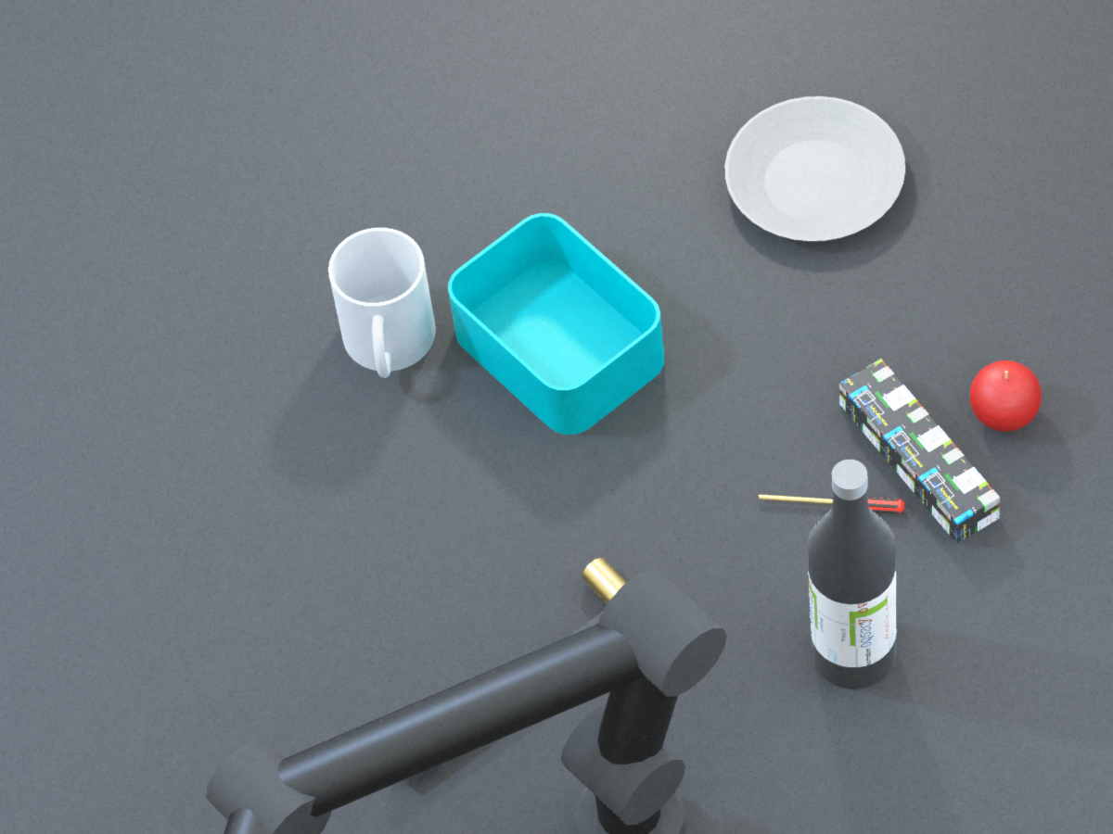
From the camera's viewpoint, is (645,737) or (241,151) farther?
(241,151)

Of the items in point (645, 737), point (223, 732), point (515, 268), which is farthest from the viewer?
point (515, 268)

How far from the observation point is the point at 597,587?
11.961ft

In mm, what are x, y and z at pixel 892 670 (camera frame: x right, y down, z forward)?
(302, 228, 3598)

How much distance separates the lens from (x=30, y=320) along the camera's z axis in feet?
12.74

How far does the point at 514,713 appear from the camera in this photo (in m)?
3.32

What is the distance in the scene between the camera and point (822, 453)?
3.73 meters

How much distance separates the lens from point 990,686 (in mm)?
3582

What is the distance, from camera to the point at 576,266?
384.6cm

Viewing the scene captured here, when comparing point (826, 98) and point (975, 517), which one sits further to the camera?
point (826, 98)

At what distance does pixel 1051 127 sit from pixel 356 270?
69.8 cm

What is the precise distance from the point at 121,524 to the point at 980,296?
2.767 feet

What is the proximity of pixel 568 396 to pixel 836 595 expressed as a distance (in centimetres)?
38.2

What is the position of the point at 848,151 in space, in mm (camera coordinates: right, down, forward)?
(286, -260, 3915)

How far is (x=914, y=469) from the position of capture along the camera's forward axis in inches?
144.44

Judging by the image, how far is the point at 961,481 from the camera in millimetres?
3658

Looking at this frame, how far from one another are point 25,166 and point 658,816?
995 mm
